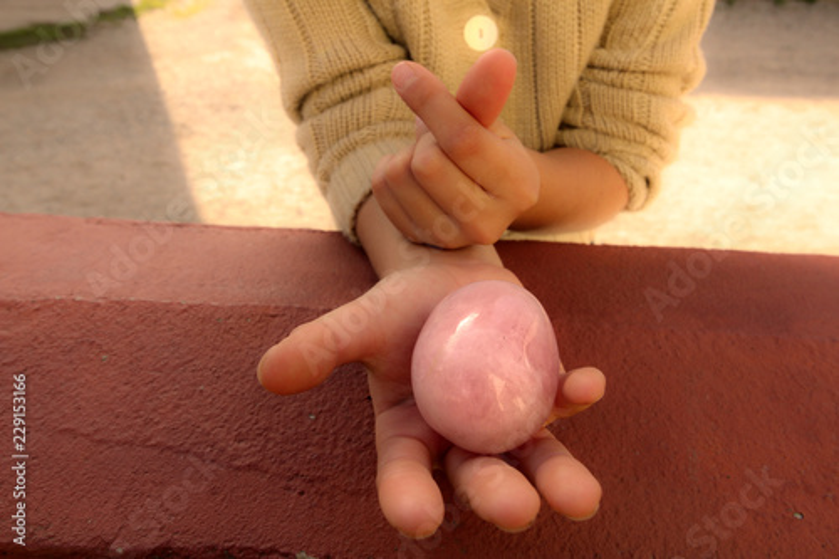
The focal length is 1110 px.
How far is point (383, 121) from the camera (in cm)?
57.3
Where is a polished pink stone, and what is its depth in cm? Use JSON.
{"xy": [487, 366], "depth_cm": 42.9}
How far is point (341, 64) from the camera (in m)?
0.560
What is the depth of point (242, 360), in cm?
50.6
